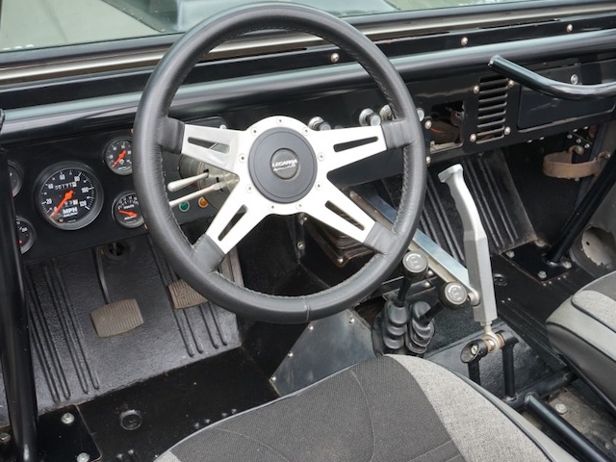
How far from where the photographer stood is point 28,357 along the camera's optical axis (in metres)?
1.53

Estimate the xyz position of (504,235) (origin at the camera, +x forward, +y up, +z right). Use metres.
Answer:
(2.67, -0.02, 0.71)

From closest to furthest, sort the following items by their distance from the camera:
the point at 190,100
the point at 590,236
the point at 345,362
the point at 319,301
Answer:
the point at 319,301, the point at 190,100, the point at 345,362, the point at 590,236

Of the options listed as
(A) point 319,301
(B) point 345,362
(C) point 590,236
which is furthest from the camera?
(C) point 590,236

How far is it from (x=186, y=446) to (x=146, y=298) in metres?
1.00

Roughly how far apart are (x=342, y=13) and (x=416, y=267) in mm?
623

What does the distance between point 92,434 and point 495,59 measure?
1.39 meters

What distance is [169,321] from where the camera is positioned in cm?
224

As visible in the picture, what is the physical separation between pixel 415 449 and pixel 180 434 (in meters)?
0.90

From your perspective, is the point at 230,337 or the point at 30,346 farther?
the point at 230,337

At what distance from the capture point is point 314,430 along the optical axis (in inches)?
51.4

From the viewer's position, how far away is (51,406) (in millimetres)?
2049

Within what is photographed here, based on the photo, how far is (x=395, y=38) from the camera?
5.89ft

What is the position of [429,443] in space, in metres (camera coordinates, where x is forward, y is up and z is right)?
(1.30, -0.37, 0.21)

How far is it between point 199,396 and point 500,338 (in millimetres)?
883

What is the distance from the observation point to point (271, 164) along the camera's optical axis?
1.25 meters

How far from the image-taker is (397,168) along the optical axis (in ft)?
6.26

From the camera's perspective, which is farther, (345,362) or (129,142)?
(345,362)

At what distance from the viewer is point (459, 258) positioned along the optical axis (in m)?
2.57

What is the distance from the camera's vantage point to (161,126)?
1176mm

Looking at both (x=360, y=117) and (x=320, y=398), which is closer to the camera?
(x=320, y=398)

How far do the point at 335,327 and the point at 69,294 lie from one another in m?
0.75

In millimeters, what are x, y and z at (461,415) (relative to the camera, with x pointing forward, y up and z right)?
(1337, -329, 274)
